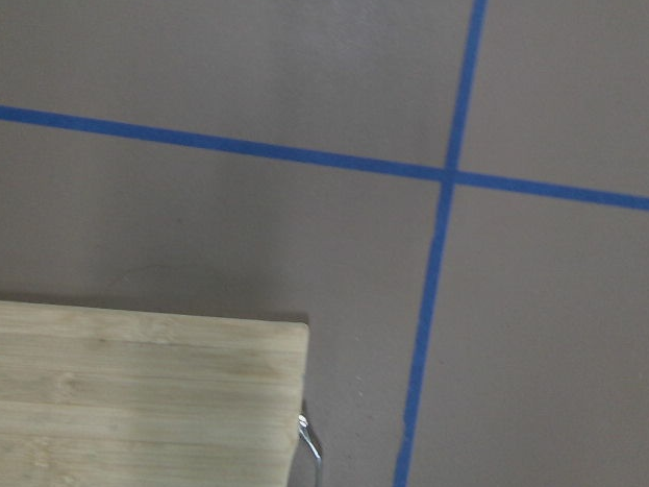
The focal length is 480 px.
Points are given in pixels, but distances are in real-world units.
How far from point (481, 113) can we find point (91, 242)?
0.304 meters

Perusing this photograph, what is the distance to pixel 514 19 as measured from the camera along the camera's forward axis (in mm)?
363

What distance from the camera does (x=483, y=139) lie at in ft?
1.187

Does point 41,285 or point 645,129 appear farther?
point 645,129

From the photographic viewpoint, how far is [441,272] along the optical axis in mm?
361

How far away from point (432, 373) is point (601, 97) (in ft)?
0.809

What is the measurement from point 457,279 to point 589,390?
13.2 cm

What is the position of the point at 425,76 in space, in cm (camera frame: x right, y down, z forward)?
(7.6, -12.5, 36.0)

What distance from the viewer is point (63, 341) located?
0.330 meters

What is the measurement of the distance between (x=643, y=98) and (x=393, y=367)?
0.924 feet

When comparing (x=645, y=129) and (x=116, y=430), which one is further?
(x=645, y=129)

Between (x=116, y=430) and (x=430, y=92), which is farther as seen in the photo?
(x=430, y=92)

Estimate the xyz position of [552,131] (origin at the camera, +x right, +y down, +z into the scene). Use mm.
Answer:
(173, -85, 365)

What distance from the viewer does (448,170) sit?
361 mm

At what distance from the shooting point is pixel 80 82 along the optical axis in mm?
346

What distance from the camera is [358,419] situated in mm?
358

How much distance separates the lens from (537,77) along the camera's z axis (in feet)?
1.194

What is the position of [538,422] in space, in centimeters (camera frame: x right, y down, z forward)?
(16.2, 13.6, 36.5)

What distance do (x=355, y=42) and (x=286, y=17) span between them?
54 mm

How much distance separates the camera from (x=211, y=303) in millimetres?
352

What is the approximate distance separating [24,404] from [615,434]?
1.418ft
